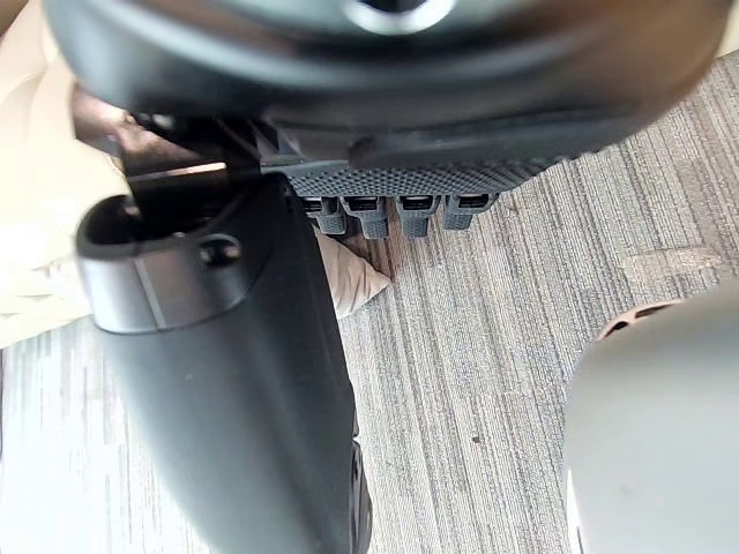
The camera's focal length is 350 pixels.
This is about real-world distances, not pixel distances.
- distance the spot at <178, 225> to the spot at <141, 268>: 1.3 cm
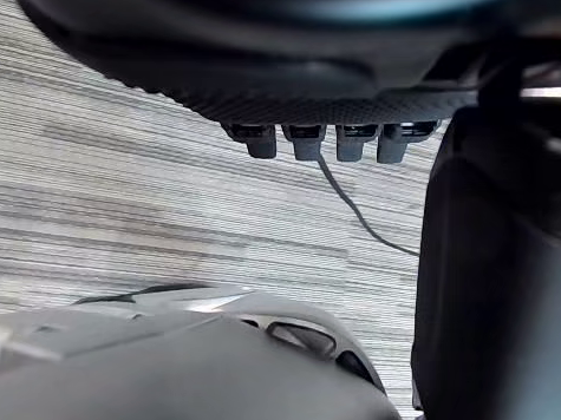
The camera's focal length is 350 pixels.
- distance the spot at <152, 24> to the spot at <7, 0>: 66.8 cm
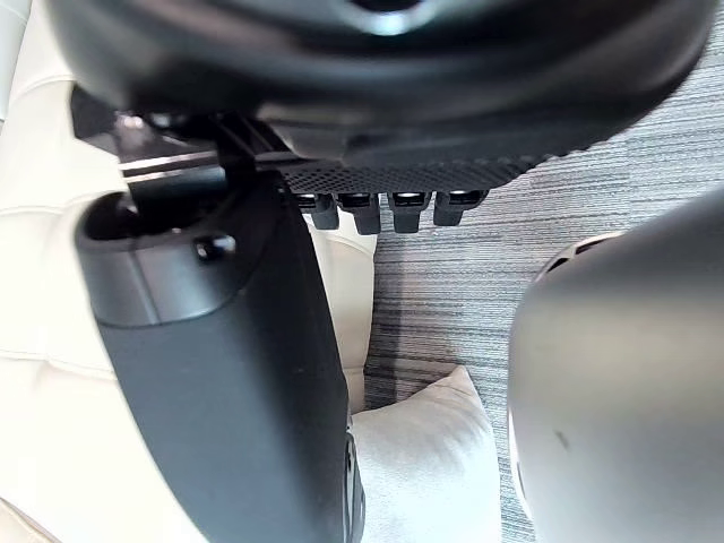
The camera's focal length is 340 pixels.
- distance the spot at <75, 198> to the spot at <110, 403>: 23.0 cm
